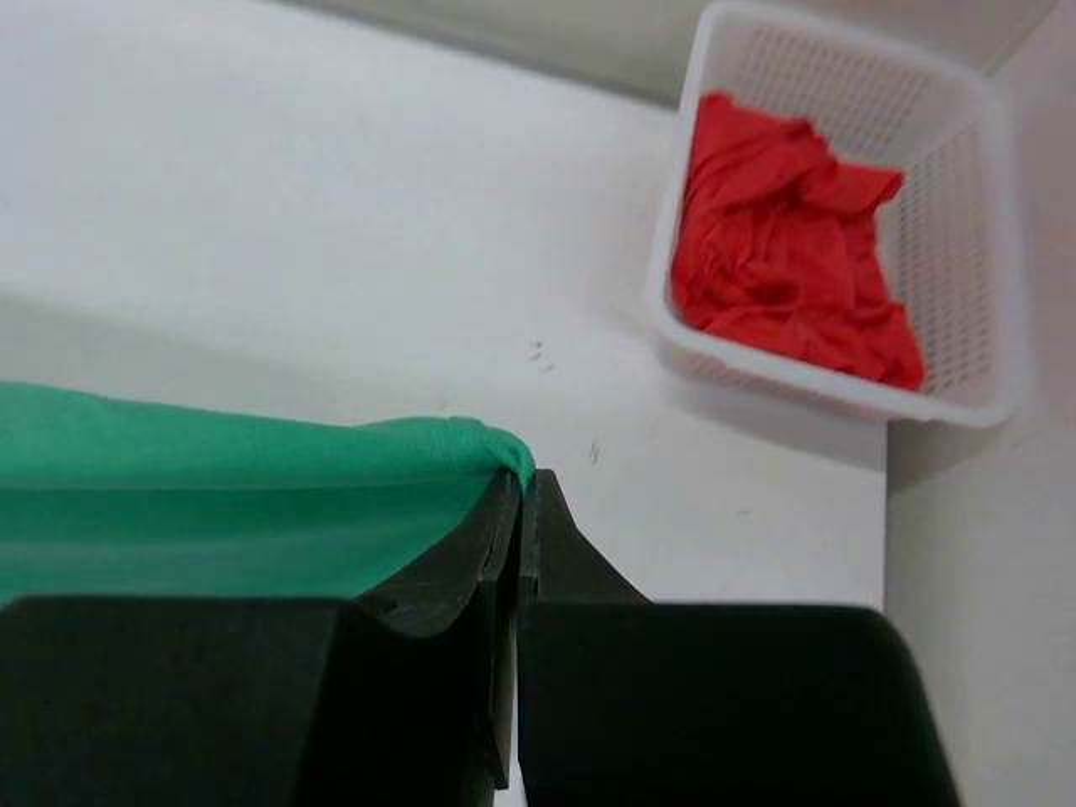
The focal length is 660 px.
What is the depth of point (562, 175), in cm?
59.1
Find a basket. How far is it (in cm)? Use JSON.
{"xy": [891, 105], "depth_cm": 59.5}
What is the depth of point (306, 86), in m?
0.59
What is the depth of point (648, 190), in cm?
59.8
